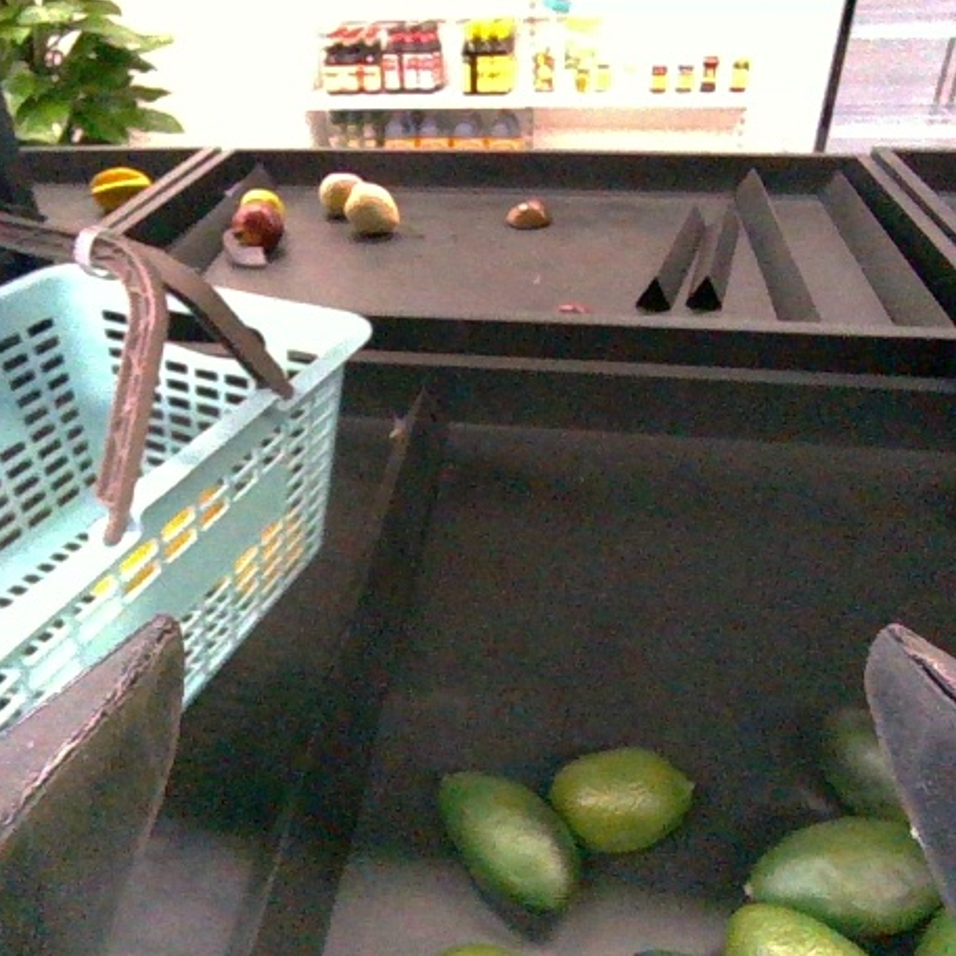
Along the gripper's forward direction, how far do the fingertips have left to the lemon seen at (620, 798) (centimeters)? Approx. 24.2 centimetres.
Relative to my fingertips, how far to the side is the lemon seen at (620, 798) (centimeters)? Right 8.5 centimetres.
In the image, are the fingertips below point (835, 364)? Yes.
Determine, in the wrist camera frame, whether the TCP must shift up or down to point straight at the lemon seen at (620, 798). Down.
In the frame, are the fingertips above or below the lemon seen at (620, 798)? Above.
